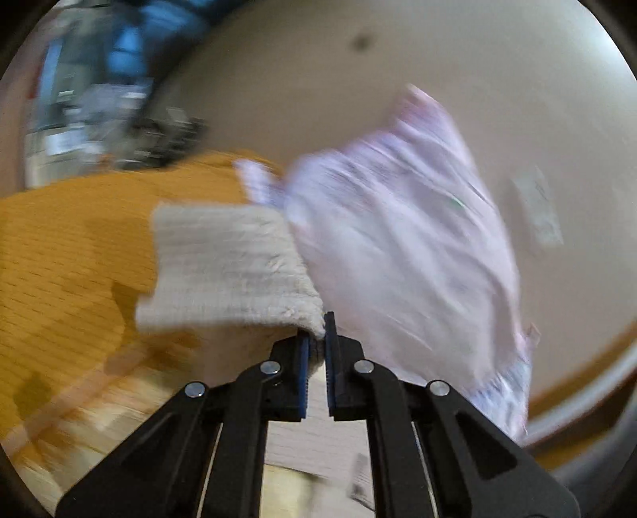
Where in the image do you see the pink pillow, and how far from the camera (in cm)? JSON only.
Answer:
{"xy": [398, 256], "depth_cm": 31.5}

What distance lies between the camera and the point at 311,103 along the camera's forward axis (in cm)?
42.5

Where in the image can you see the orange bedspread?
(67, 246)

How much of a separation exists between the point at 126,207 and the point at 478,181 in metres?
0.460

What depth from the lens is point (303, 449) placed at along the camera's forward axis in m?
0.218

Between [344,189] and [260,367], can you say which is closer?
[260,367]

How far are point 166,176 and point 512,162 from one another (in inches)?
22.81

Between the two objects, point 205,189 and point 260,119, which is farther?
point 260,119

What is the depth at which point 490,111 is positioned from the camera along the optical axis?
1.051 feet

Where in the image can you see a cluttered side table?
[100,118]

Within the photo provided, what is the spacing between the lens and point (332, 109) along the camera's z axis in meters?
0.419

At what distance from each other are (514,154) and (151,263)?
0.597 m

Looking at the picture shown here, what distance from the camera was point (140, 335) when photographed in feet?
0.488

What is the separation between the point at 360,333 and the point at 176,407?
0.326 m

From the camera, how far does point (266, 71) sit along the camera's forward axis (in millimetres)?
422

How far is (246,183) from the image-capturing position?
35.4 cm

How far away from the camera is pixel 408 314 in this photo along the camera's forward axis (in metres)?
0.324

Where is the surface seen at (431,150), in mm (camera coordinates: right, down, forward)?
(180, -174, 326)

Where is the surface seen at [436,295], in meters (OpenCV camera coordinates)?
(0.166, 0.047, 0.310)

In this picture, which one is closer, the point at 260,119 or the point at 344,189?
the point at 344,189
